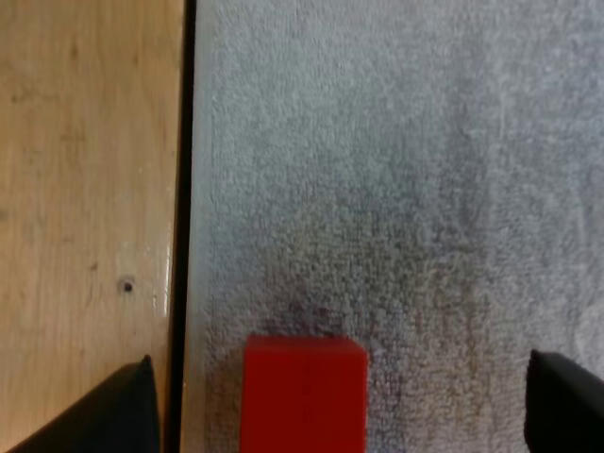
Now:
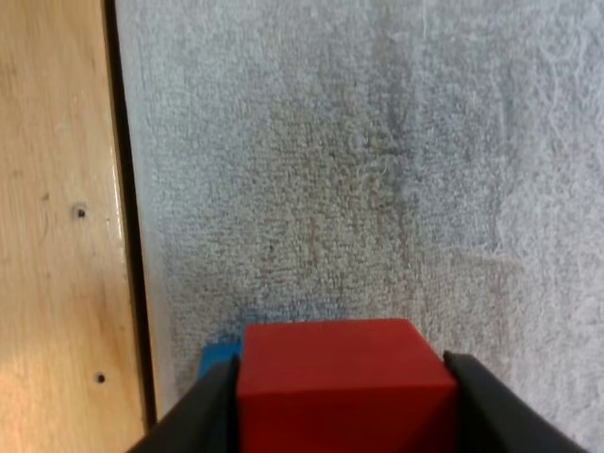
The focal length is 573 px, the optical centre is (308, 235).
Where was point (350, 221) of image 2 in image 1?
[413, 319]
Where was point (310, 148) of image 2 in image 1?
[376, 238]
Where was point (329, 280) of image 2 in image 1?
[386, 384]
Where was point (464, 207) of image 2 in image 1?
[540, 315]
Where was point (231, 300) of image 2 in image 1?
hidden
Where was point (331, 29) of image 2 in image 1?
[406, 122]
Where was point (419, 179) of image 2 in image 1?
[491, 281]
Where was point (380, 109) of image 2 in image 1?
[452, 203]
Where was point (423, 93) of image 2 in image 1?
[497, 192]
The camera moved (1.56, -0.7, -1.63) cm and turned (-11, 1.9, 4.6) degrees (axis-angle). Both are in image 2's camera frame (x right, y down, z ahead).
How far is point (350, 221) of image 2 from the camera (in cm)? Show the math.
Same point in image 1: (413, 319)
Lens distortion: small
Without the rotation = (413, 319) rotated by (11, -1.9, -4.6) degrees = (395, 201)
Parallax in x = 395 − 350 = 45 px
Pixels from centre = 395 − 308 = 87 px
Depth = (focal length × move right − pixels from centre × move ahead) / parallax = (573 × 1.56 − 87 × (-1.63)) / 45 = (893.88 − (-141.81)) / 45 = 1035.69 / 45 = 23.0 cm
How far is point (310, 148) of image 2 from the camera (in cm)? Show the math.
Same point in image 1: (376, 238)
Lens distortion: small
Without the rotation = (376, 238) rotated by (11, -1.9, -4.6) degrees = (353, 122)
Parallax in x = 353 − 310 = 43 px
Pixels from centre = 353 − 308 = 45 px
Depth = (focal length × move right − pixels from centre × move ahead) / parallax = (573 × 1.56 − 45 × (-1.63)) / 43 = (893.88 − (-73.35)) / 43 = 967.23 / 43 = 22.5 cm
